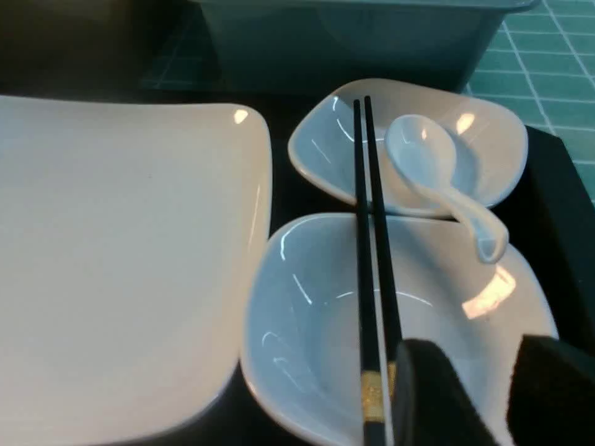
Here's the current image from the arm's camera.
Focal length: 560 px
**In this picture, how far from the camera is the spot at [467, 370]? Report lengths in cm. Roughly is fine.**
24 cm

**Depth reading at the spot at [224, 294]? Report lengths in cm. Roughly is fine.**
26 cm

**Measure the straight-line distance from the spot at [33, 44] to the spot at [224, 294]. Report lengths in cm. Roughly is fine.**
26 cm

**For the log: distance between the spot at [156, 183] and the spot at [33, 125]? Report lengths in cm. Roughly is fine.**
11 cm

**Report the depth value at the spot at [33, 125]. Report lengths in cm. Roughly is fine.**
37 cm

**camera to the spot at [33, 44] distance pls
Report lengths in cm. Roughly is fine.**
40 cm

